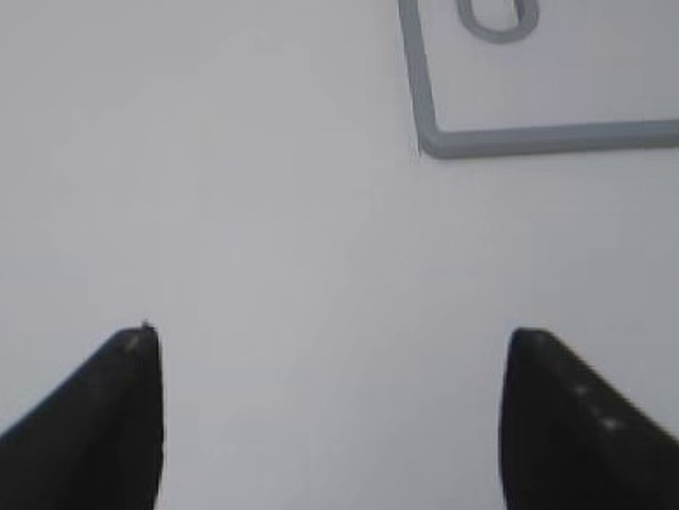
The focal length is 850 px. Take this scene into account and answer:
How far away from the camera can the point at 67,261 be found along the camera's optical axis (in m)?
0.370

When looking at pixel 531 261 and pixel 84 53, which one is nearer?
pixel 531 261

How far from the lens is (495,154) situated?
39.5 cm

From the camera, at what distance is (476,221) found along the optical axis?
1.254 feet

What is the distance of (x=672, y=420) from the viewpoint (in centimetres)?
35.0

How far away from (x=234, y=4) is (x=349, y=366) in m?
0.197

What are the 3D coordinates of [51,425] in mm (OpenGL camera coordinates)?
(-30, -18, -91)

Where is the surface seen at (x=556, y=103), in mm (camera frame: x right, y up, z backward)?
(102, 71, -401)

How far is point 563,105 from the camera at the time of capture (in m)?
0.401

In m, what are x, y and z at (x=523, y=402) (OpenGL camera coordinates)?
(0.023, -0.018, -0.111)

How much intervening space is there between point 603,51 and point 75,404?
0.373m

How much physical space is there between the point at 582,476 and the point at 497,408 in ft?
0.862

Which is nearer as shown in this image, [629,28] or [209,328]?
[209,328]

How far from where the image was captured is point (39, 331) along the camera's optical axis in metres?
0.358

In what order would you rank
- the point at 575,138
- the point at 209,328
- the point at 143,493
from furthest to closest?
the point at 575,138 > the point at 209,328 > the point at 143,493

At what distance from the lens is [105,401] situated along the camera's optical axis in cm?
9.6

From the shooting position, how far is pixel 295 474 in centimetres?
33.8

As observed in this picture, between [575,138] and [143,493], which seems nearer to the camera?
[143,493]

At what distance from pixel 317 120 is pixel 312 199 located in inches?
1.64

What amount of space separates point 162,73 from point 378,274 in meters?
0.147

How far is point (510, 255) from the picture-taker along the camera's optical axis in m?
0.376

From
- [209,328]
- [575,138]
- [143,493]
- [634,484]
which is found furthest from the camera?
[575,138]

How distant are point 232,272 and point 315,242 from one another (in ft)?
0.127
